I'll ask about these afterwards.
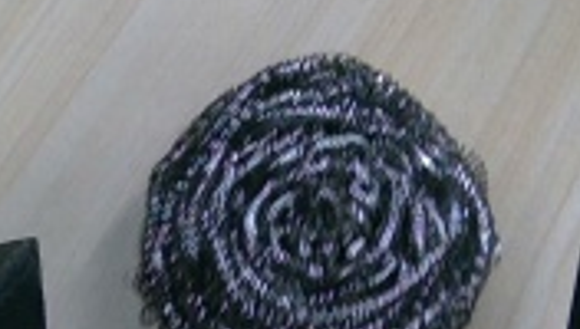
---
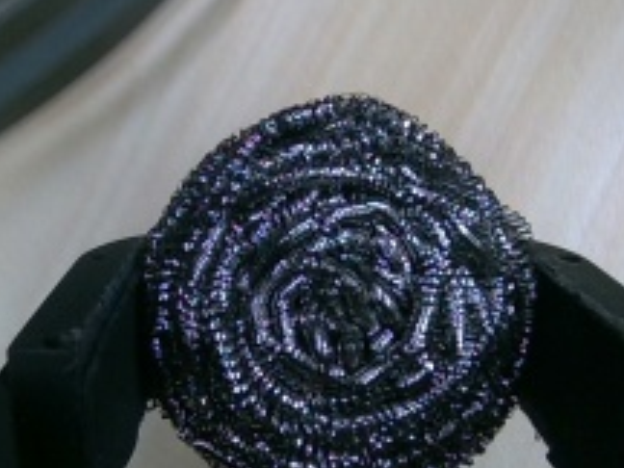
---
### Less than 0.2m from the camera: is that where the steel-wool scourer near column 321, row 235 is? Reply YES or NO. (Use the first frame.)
YES.

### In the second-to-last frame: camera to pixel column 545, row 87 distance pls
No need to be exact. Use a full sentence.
The distance from the camera to pixel column 545, row 87 comes out to 0.16m.

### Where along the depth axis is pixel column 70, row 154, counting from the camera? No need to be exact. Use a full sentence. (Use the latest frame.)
The picture puts pixel column 70, row 154 at a depth of 0.17m.

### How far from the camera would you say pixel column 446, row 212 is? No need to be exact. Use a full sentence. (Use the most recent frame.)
Relative to the camera, pixel column 446, row 212 sits at a depth of 0.07m.

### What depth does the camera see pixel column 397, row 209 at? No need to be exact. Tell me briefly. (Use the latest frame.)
The depth at pixel column 397, row 209 is 0.07m.

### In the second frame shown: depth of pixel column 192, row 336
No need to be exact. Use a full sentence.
The range from the camera to pixel column 192, row 336 is 0.07m.

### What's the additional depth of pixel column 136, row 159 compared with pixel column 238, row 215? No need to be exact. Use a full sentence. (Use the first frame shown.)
Along the optical axis, pixel column 136, row 159 lies beyond pixel column 238, row 215 by 0.04m.

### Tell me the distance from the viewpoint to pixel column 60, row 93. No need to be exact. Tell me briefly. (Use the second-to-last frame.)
Pixel column 60, row 93 appears at a camera distance of 0.16m.

